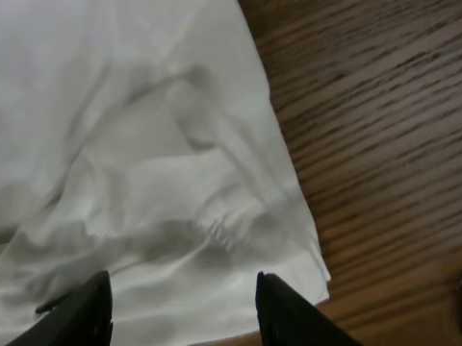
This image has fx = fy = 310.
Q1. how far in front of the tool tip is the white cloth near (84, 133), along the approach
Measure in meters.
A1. About 0.024m.

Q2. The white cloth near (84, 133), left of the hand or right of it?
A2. Left.

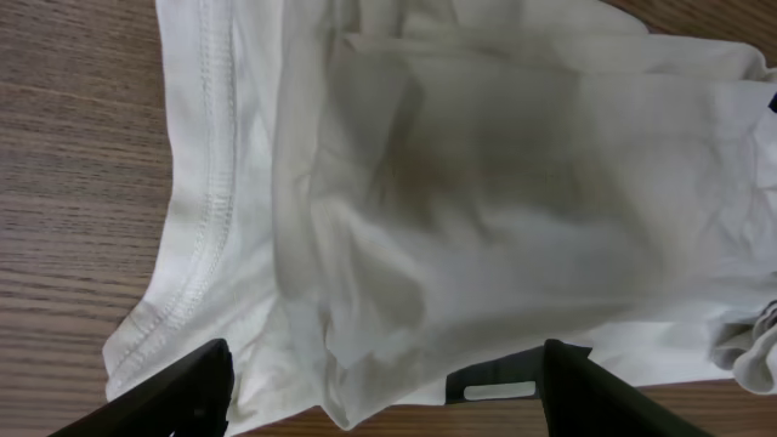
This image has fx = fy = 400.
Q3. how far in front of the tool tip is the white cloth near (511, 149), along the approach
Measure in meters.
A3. About 0.081m.

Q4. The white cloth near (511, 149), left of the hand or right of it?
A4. Right.

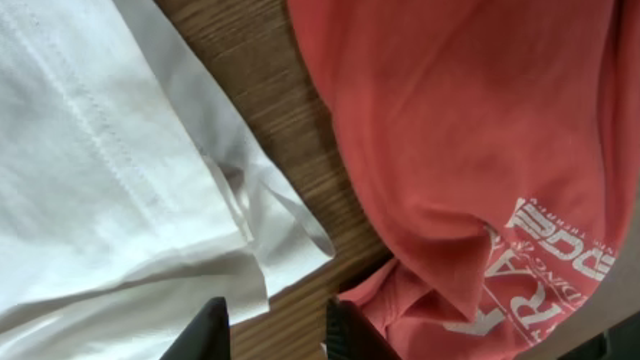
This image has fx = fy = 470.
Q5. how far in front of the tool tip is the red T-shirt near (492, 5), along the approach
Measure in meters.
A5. About 0.083m.

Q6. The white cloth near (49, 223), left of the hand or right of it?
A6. Left.

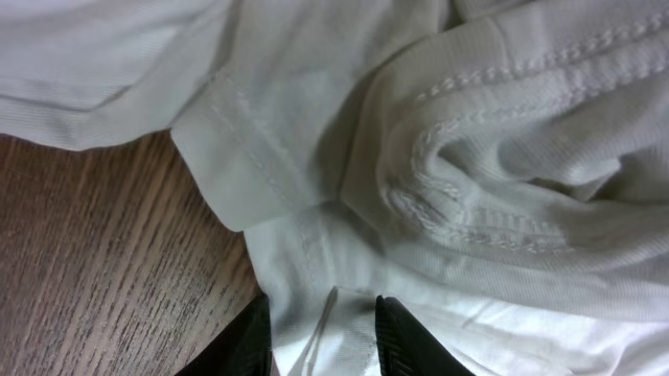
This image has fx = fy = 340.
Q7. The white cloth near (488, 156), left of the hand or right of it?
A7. Right.

